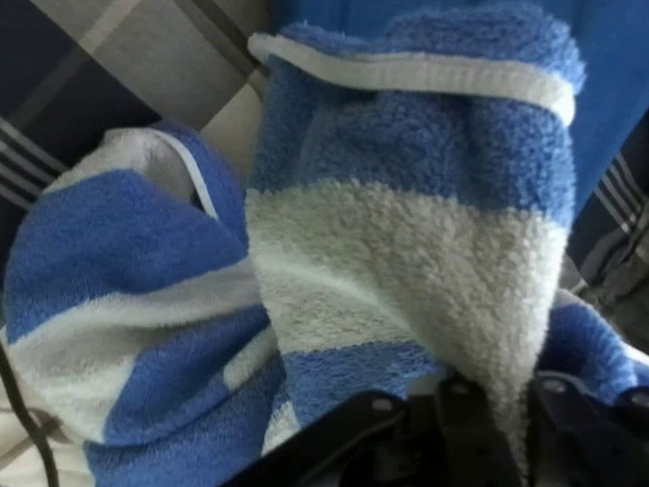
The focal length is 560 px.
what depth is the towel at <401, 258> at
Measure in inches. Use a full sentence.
The camera is separated from the towel at <401, 258> by 4.7 in.
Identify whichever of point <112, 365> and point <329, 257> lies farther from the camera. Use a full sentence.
Between point <329, 257> and point <112, 365>, the one that lies farther from the camera is point <112, 365>.
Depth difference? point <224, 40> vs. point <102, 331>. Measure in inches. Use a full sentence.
Relative to the camera, point <224, 40> is deeper than point <102, 331> by 3.4 in.
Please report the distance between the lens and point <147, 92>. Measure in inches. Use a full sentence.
Point <147, 92> lies at roughly 13.5 in from the camera.
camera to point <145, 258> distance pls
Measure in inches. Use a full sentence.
Point <145, 258> is at a depth of 10.5 in.
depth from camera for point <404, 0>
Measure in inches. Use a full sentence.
Point <404, 0> lies at roughly 13.3 in from the camera.
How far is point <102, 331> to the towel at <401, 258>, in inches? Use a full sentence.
The straight-line distance between point <102, 331> and the towel at <401, 258> is 7.0 in.
